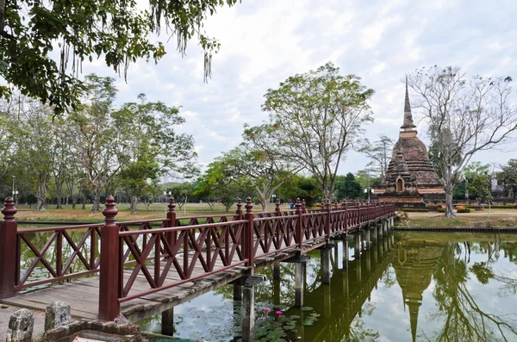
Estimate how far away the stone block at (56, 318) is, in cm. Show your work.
Edges: (57, 300), (57, 327)
Real span ≈ 22.5 cm
Span in the image = 327 − 300 = 27 px
Focal length ≈ 350 px
Depth = focal length × real span / span in the image = 350 × 22.5 / 27 = 291.7 cm
